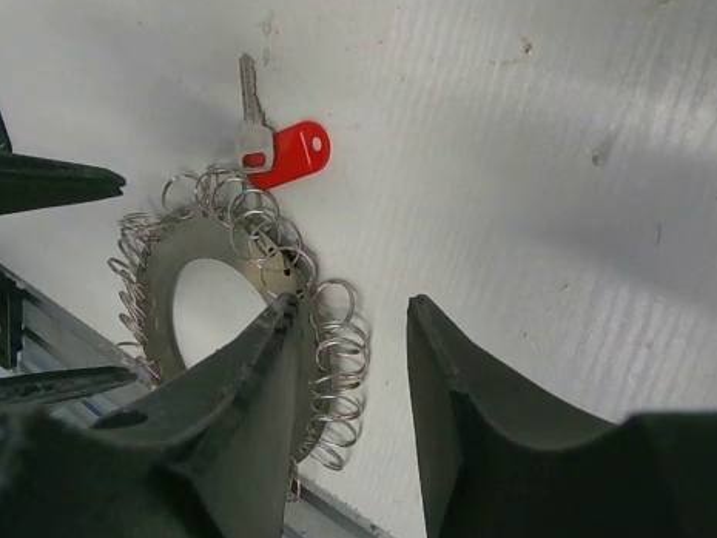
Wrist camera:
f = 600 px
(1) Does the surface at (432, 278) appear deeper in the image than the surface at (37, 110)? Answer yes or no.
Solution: No.
